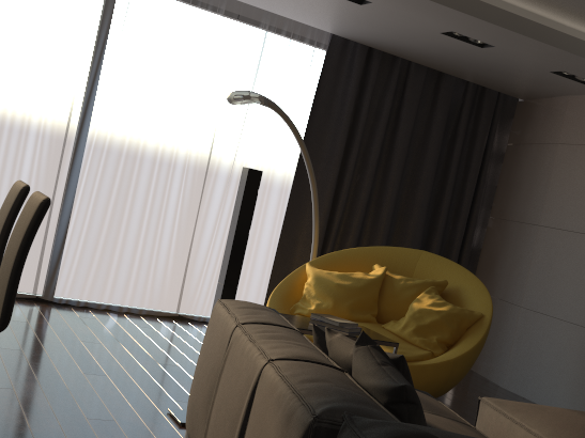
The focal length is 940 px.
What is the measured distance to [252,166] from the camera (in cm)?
793

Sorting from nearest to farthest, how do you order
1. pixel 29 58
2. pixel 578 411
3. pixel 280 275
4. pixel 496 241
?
pixel 578 411 → pixel 29 58 → pixel 280 275 → pixel 496 241

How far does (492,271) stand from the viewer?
831 centimetres

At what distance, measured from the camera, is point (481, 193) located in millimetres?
8496

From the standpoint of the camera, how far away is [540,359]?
724 centimetres

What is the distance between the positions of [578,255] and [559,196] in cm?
60

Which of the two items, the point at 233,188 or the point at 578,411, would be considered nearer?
the point at 578,411

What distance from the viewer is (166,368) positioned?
19.2 feet

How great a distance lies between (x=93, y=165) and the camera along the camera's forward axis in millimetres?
7407

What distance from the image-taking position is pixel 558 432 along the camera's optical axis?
4089 mm

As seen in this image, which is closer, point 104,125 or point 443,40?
point 443,40

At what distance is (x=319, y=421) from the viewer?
92.4 inches

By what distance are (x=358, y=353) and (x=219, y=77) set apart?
5036 millimetres

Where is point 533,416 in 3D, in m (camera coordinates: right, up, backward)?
(1.14, -0.94, -4.36)

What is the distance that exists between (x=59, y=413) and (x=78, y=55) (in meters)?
3.53

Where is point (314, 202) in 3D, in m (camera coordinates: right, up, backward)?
(0.17, 0.12, -7.01)

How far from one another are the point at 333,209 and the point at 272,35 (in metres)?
1.50

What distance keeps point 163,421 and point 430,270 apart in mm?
2625

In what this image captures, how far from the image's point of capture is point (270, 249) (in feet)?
26.4

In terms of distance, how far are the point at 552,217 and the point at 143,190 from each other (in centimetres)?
323

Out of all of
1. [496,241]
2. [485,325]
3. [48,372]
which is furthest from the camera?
[496,241]

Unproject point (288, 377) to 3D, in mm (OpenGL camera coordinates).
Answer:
(-12, -470, -2803)

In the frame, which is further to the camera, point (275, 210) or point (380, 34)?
point (275, 210)
